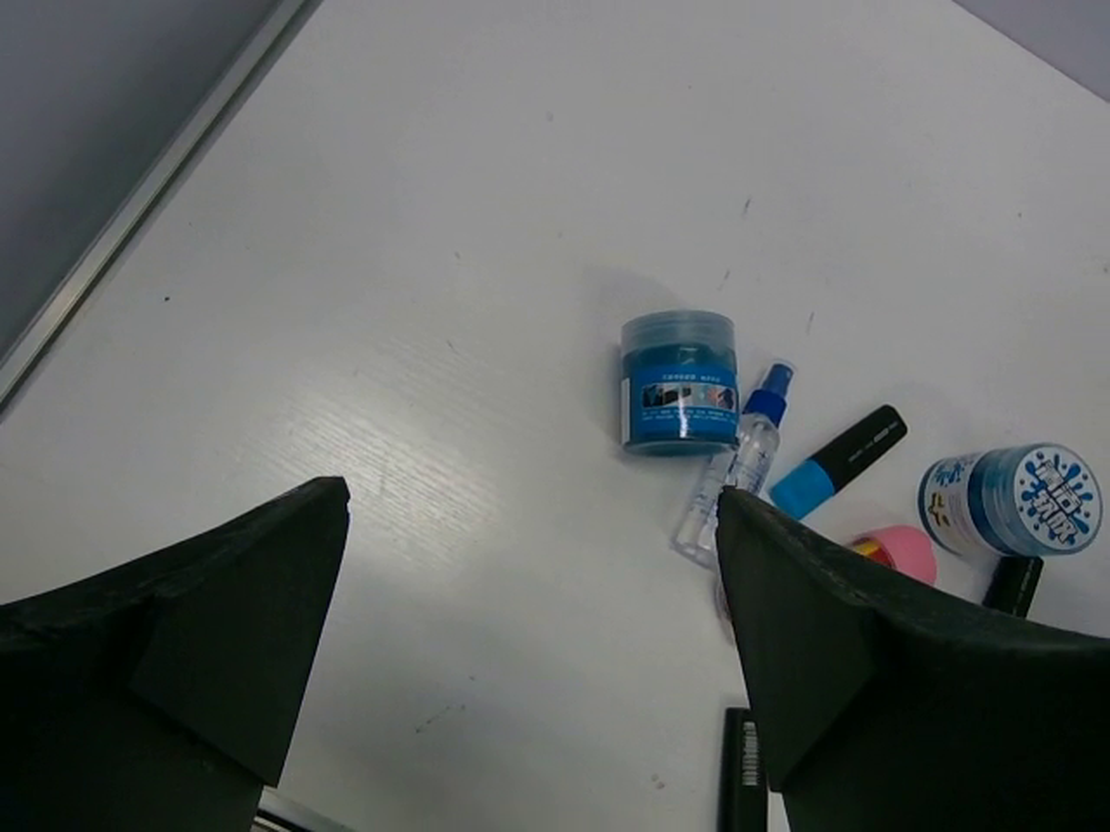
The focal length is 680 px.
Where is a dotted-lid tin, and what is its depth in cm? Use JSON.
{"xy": [1027, 501], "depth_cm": 37.0}
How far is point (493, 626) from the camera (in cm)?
36.4
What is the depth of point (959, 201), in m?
0.486
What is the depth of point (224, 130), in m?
0.382
